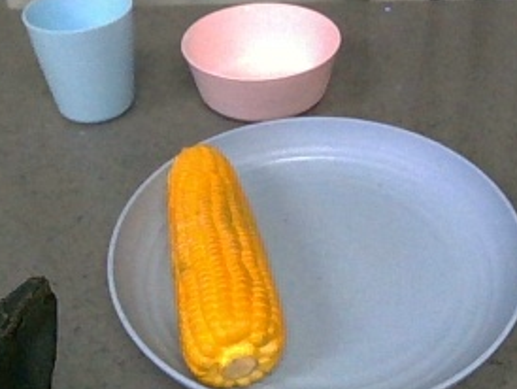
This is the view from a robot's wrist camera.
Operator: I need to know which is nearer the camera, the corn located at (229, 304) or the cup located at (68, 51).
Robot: corn
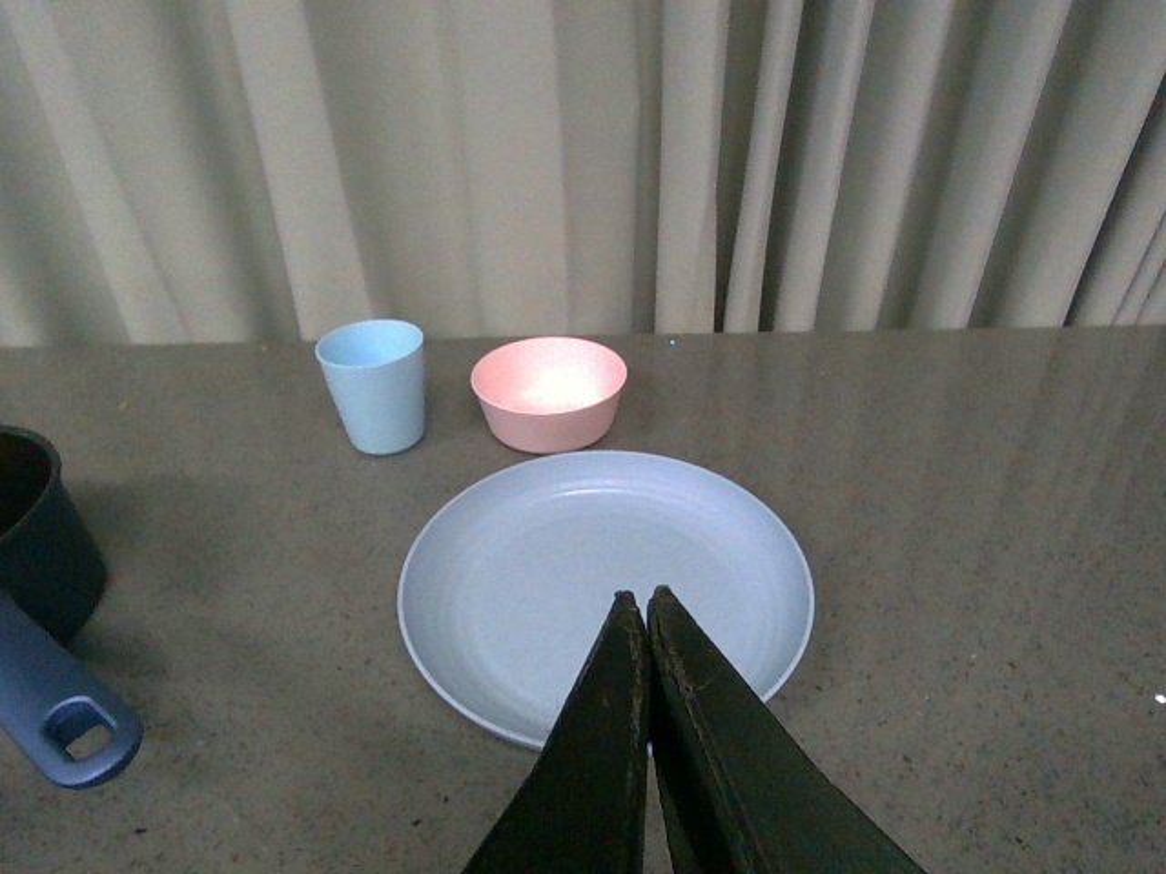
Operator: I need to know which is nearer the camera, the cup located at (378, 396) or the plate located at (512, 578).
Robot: plate
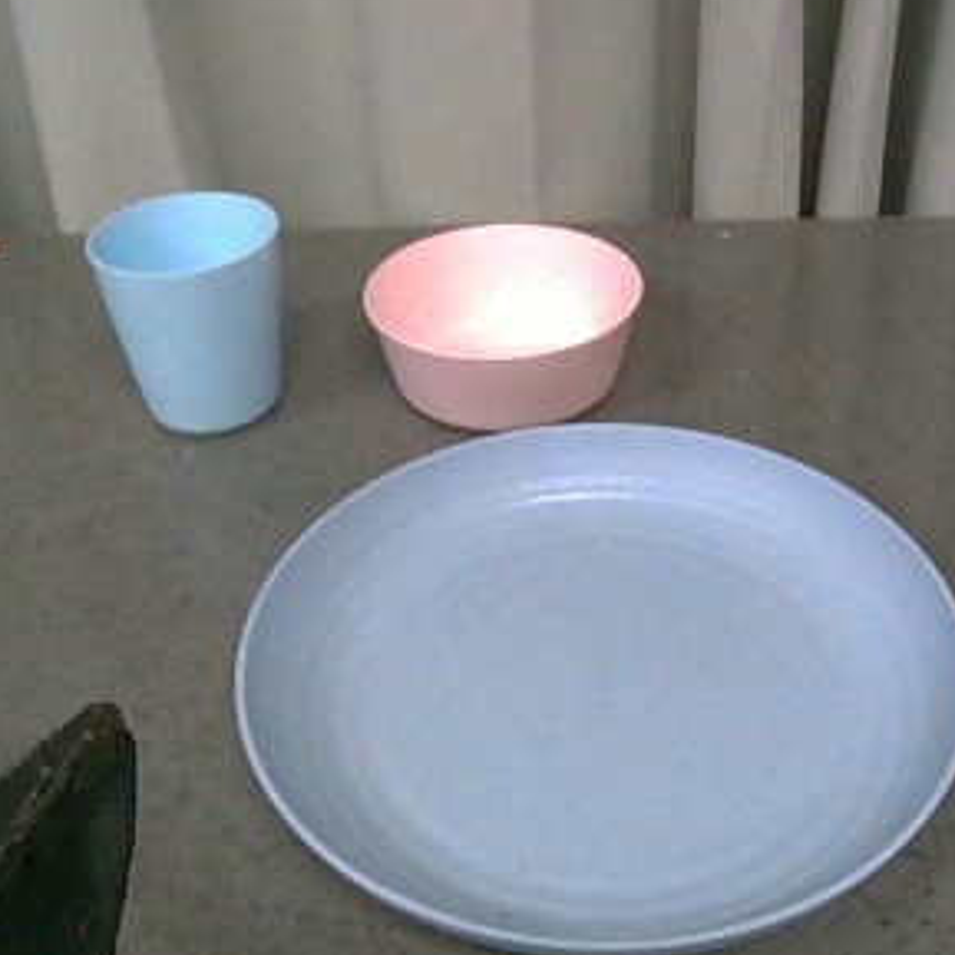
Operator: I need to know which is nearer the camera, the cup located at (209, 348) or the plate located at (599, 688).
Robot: plate
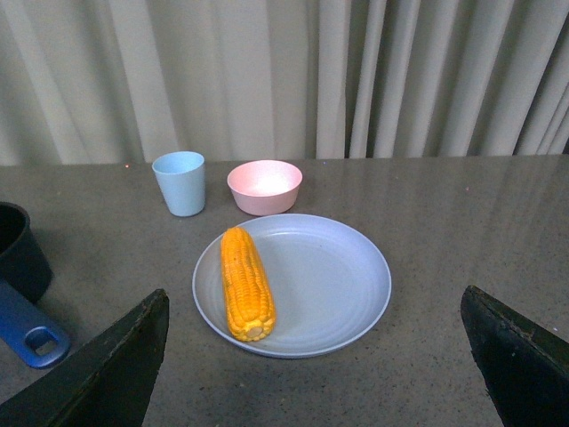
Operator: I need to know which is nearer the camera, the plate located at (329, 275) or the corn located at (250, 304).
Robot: corn
